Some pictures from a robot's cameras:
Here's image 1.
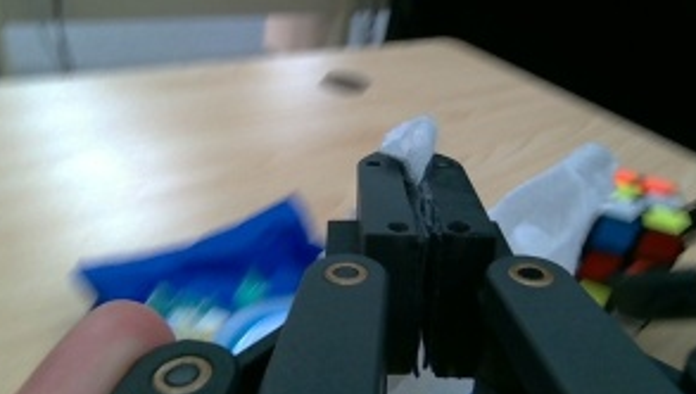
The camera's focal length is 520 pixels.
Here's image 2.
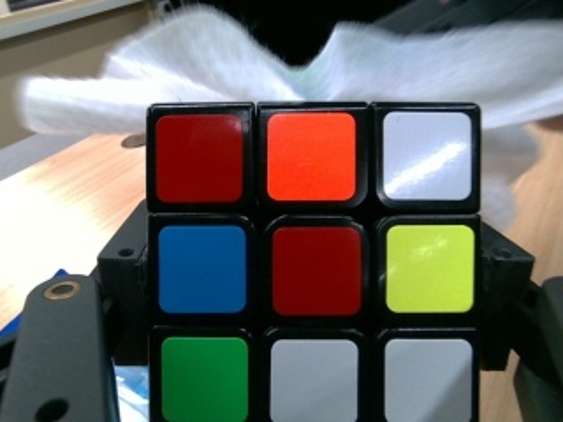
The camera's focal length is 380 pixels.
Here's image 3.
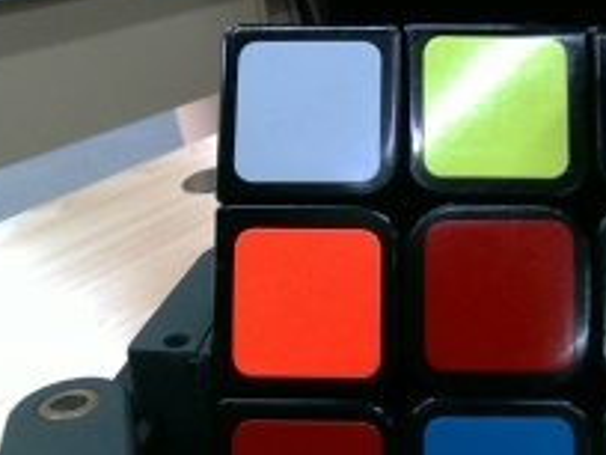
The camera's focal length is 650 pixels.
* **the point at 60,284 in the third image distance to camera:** 39.8cm.
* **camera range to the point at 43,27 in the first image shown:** 133.9cm.
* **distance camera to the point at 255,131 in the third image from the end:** 40.7cm.
